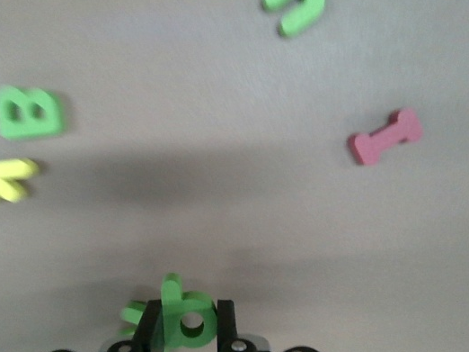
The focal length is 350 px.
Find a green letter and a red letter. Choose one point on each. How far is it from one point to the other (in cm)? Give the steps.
Green letter: at (194, 324), depth ≈ 17.2 cm
Red letter: at (384, 138), depth ≈ 16.9 cm
Gap in the image plane ≈ 13.1 cm
Depth gap = 17.2 - 16.9 = 0.3 cm
Total distance = sqrt(gap in the image plane^2 + depth gap^2) = sqrt(13.1^2 + 0.3^2) = 13.1 cm
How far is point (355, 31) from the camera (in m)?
0.166
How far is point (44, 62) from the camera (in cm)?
17.4
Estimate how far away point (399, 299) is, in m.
0.194
